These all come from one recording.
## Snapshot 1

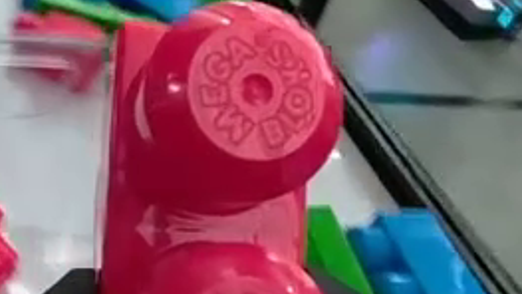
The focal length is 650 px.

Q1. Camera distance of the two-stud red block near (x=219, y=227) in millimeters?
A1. approximately 92 millimeters

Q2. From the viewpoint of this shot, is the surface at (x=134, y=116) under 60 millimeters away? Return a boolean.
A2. false

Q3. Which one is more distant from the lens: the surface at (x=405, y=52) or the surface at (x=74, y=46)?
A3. the surface at (x=405, y=52)

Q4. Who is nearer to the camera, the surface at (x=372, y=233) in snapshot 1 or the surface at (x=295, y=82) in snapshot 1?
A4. the surface at (x=295, y=82) in snapshot 1

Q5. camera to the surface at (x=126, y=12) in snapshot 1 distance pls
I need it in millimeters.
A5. approximately 473 millimeters

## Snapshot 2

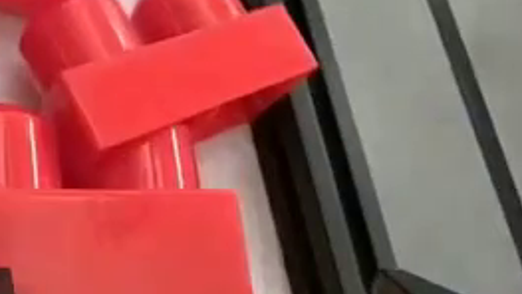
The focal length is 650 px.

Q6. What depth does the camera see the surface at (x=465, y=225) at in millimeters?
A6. approximately 1562 millimeters

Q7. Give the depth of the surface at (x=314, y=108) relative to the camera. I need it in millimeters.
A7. approximately 185 millimeters

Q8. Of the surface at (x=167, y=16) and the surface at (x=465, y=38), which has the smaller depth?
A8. the surface at (x=167, y=16)

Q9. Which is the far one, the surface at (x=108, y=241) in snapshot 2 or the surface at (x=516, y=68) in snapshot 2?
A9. the surface at (x=516, y=68) in snapshot 2

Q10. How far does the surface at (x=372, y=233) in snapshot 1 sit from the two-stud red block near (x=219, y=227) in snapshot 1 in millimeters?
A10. approximately 298 millimeters

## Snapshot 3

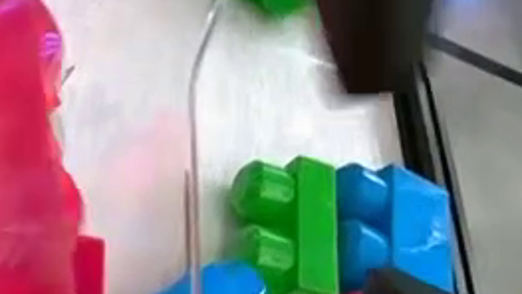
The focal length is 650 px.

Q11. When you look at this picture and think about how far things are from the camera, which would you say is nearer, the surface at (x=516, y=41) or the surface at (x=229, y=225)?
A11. the surface at (x=229, y=225)

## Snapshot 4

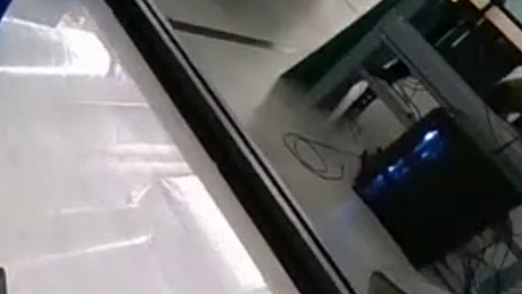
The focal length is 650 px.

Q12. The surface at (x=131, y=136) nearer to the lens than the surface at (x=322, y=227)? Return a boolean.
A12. true

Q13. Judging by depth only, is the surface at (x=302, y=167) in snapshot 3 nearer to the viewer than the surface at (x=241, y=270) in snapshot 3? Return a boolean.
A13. false

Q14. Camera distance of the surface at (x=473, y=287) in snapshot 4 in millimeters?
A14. approximately 3026 millimeters

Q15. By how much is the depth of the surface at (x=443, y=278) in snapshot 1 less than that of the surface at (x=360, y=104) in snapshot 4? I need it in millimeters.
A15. 3195 millimeters

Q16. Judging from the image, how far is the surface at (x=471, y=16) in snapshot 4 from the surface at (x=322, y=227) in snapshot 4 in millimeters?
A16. approximately 1234 millimeters

